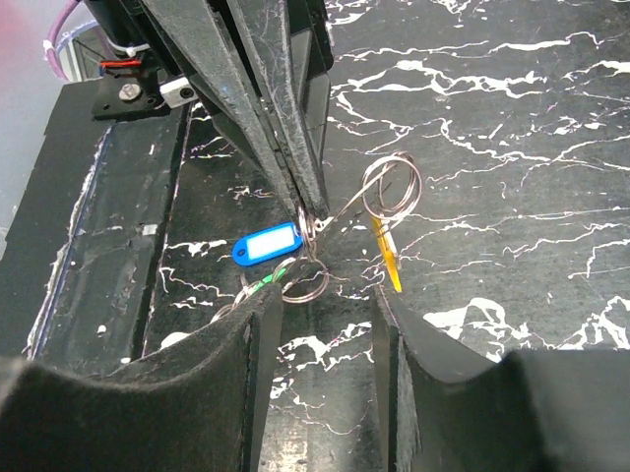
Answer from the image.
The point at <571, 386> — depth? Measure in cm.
3.1 cm.
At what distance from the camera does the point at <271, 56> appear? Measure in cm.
13.4 cm.
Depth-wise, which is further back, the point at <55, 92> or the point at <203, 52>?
The point at <55, 92>.
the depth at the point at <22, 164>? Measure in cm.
37.2 cm.
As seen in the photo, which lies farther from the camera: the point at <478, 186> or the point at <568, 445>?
The point at <478, 186>.
